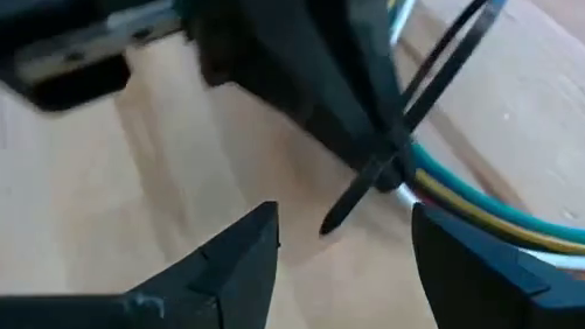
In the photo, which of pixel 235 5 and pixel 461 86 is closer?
pixel 235 5

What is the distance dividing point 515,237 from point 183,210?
0.463 ft

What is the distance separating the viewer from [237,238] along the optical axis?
0.259 feet

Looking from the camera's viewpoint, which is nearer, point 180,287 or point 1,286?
point 180,287

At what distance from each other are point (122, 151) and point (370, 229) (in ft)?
0.44

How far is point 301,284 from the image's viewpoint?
15.5 centimetres

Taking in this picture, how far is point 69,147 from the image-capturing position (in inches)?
8.35

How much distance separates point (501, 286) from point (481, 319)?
10 mm

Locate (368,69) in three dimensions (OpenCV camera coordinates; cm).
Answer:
(2.3, -2.9, 11.3)

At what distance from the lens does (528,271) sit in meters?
0.07

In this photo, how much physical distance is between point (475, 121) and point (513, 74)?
0.107 feet

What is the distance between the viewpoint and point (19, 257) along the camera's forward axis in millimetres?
189

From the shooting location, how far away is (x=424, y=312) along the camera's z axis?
14.1 centimetres

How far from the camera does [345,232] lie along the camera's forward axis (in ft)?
0.53

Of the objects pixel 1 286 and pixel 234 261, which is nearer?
pixel 234 261

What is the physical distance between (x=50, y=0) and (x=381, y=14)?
0.09 m

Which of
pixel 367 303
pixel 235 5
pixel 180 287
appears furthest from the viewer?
pixel 367 303

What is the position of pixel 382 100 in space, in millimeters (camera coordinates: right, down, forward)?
(27, -19, 114)

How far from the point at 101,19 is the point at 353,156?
83 millimetres

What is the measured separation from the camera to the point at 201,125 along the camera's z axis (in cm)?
20.0

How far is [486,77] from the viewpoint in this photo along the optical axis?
176 millimetres

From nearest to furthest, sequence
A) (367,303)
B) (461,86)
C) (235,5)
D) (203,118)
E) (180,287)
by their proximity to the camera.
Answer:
(180,287)
(235,5)
(367,303)
(461,86)
(203,118)

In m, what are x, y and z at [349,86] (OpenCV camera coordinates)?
(0.017, -0.023, 0.113)
